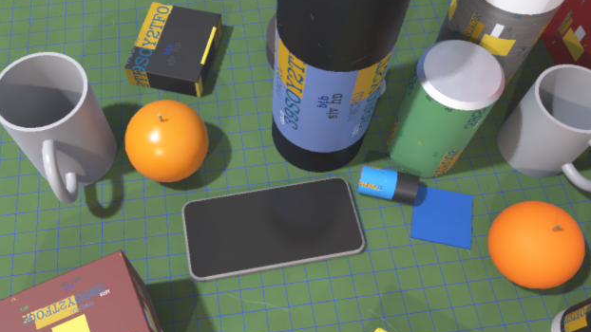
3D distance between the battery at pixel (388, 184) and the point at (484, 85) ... 11.8 cm
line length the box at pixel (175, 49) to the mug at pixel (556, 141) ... 35.3 cm
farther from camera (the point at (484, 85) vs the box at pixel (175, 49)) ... the box at pixel (175, 49)
